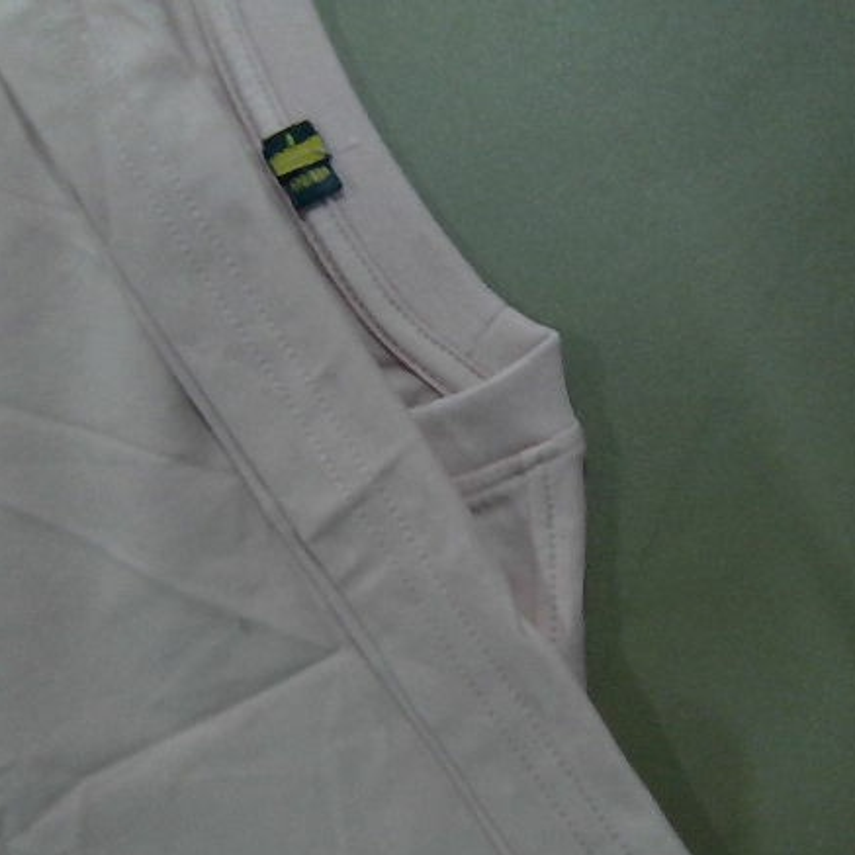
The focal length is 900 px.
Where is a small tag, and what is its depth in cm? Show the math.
Location: (294, 151)
Edge pixels: (284, 129), (320, 201)
Apparent size = sqrt((320 - 284)^2 + (201 - 129)^2) = 80 px
Actual size: about 1.6 cm
Distance = focal length * actual size / apparent size = 900 * 1.6 / 80 = 18.0 cm
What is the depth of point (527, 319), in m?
0.19
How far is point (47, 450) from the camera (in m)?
0.19
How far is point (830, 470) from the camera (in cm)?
18.4
